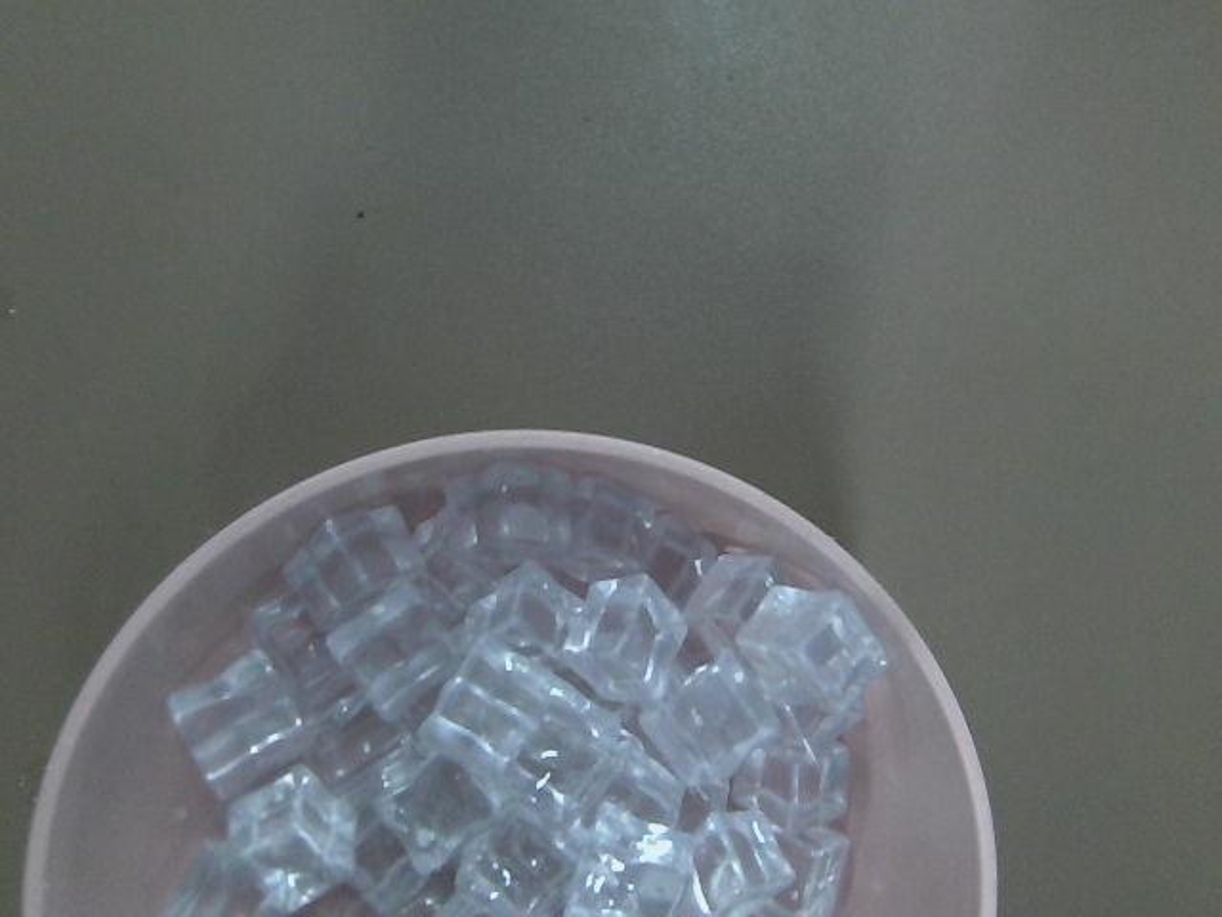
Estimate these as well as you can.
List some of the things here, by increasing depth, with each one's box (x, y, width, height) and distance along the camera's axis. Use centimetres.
1. pink bowl: [23, 432, 974, 485], 19.9 cm
2. clear plastic cube: [565, 804, 130, 113], 20.5 cm
3. clear plastic cube: [737, 586, 149, 125], 20.7 cm
4. clear plastic cube: [456, 808, 119, 107], 21.2 cm
5. clear plastic cube: [168, 650, 143, 150], 21.2 cm
6. clear plastic cube: [684, 554, 97, 84], 21.4 cm
7. clear plastic cube: [283, 506, 141, 126], 21.4 cm
8. clear plastic cube: [327, 581, 131, 145], 21.6 cm
9. clear plastic cube: [248, 594, 115, 126], 21.6 cm
10. clear plastic cube: [227, 766, 128, 147], 21.8 cm
11. clear plastic cube: [306, 707, 101, 99], 21.9 cm
12. clear plastic cube: [378, 757, 118, 118], 22.0 cm
13. clear plastic cube: [640, 653, 139, 134], 22.0 cm
14. clear plastic cube: [464, 562, 118, 95], 22.1 cm
15. clear plastic cube: [563, 575, 124, 130], 22.1 cm
16. clear plastic cube: [349, 810, 79, 107], 22.3 cm
17. clear plastic cube: [695, 812, 101, 101], 22.6 cm
18. clear plastic cube: [731, 741, 119, 92], 22.9 cm
19. clear plastic cube: [777, 827, 73, 90], 23.3 cm

